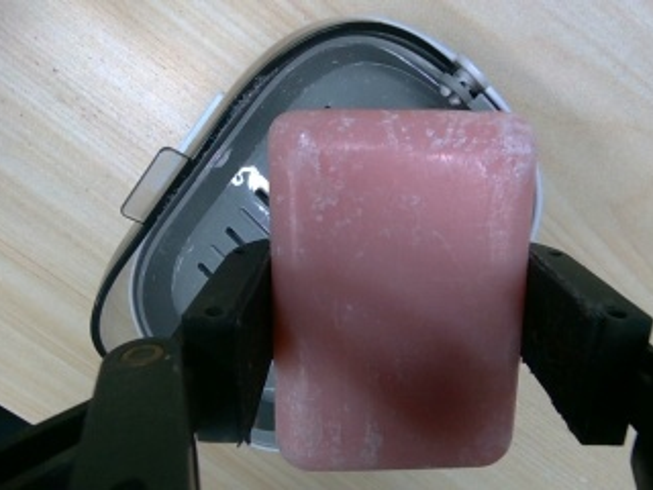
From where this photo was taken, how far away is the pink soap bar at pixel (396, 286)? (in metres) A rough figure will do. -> 0.08 m
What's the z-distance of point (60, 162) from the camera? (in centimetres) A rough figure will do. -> 17 cm
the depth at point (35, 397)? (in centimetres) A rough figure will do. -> 22 cm
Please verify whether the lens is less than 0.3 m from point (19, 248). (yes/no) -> yes
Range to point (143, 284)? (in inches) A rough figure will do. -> 6 in
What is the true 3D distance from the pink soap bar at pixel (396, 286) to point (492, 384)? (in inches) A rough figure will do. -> 1 in
